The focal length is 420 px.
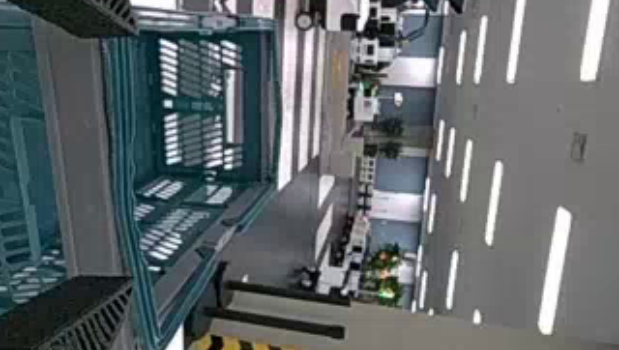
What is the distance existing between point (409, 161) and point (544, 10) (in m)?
8.469

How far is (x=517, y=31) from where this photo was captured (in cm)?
572.7

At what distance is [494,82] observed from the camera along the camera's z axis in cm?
683.9

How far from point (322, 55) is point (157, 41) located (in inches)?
223.33

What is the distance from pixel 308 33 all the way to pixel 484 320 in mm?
4679

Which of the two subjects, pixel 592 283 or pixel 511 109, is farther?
pixel 511 109

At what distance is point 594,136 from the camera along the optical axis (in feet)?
11.405

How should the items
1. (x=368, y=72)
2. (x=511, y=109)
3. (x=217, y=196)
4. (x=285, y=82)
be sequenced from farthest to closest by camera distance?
(x=368, y=72)
(x=511, y=109)
(x=285, y=82)
(x=217, y=196)

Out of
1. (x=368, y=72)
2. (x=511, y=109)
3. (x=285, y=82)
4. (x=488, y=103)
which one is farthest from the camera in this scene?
(x=368, y=72)

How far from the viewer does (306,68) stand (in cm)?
503.6

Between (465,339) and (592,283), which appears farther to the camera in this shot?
(592,283)

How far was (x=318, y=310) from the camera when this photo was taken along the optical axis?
310.6cm

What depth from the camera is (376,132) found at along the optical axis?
13.253 m

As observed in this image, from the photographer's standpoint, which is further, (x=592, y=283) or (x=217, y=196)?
(x=592, y=283)

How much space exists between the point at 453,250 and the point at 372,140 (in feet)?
17.269

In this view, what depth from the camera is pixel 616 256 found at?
3.050m

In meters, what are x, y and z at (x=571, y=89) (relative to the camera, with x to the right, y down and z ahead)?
(2.462, -0.805, 3.977)

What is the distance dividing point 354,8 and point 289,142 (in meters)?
1.512

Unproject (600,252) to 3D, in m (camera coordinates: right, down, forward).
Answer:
(2.188, 0.580, 3.242)

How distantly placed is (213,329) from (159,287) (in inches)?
102.61

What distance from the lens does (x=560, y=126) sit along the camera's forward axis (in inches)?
164.35

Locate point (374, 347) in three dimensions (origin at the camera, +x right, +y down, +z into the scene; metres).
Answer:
(0.401, 1.072, 2.673)

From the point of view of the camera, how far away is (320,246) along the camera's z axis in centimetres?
781.7
